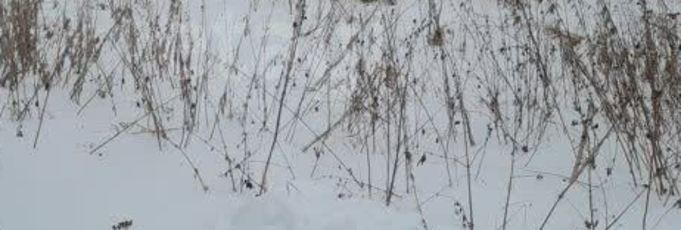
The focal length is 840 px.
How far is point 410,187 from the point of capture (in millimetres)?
3200

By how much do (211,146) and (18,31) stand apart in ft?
6.79

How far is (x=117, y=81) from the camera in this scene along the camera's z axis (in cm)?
466

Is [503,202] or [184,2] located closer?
[503,202]

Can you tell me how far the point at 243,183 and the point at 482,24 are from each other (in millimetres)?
3730

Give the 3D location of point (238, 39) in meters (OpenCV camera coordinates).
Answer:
(-0.76, -0.56, 6.20)

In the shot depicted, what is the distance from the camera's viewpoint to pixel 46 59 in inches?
183

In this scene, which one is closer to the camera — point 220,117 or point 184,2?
point 220,117

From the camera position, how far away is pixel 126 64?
4303 millimetres

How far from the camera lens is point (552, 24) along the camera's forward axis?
22.4 ft

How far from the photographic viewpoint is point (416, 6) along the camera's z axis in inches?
306

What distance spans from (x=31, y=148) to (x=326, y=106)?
168 centimetres

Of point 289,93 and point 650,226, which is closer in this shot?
point 650,226

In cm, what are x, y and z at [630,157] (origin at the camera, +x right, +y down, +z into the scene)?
(117, 17, 353)

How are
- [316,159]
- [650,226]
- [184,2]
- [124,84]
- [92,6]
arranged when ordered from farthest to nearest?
[184,2]
[92,6]
[124,84]
[316,159]
[650,226]

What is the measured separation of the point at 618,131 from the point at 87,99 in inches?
101

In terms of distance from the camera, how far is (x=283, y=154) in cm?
350

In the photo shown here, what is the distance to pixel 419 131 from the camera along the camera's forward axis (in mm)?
4011

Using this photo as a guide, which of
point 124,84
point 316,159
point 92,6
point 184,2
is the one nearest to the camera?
point 316,159

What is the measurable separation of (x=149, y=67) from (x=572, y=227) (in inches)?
111

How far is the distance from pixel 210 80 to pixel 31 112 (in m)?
1.25

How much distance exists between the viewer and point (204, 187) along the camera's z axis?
9.87ft

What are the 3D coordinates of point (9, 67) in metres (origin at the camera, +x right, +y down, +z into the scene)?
(-1.79, -0.26, 4.45)
